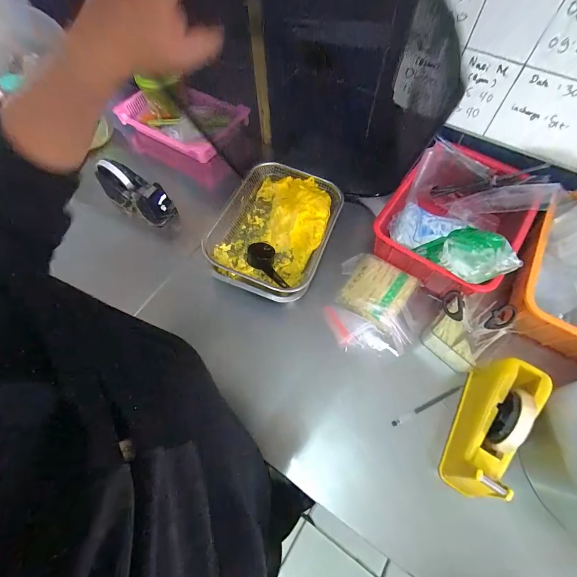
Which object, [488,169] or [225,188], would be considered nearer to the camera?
[488,169]

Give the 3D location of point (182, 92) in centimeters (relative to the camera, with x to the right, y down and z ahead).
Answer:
(-26.3, -48.6, 76.3)

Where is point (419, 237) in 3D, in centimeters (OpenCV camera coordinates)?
(26.9, -10.4, 63.2)

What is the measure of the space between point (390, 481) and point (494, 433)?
23.4 cm

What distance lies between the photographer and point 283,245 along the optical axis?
0.648 m

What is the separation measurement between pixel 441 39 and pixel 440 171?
9.27 inches

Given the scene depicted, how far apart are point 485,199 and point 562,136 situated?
14.6cm

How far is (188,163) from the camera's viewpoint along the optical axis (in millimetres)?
930

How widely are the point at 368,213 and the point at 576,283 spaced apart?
39.2 cm

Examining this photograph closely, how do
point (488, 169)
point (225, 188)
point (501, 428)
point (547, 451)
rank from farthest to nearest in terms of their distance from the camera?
point (225, 188)
point (488, 169)
point (547, 451)
point (501, 428)

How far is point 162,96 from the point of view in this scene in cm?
80.7

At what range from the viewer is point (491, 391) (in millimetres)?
461

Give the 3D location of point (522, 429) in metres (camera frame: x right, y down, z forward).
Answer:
(0.311, 0.188, 0.409)

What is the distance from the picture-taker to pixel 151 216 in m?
0.694

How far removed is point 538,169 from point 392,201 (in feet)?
0.932

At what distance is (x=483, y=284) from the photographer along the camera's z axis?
49.6cm

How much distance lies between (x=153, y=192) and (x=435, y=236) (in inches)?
23.81

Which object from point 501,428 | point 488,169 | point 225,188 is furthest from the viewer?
point 225,188

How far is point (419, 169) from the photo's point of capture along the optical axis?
0.594 metres

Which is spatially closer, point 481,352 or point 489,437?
point 489,437

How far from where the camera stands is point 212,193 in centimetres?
103.9

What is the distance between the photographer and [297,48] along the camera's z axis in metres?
0.552

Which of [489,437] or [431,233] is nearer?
[489,437]
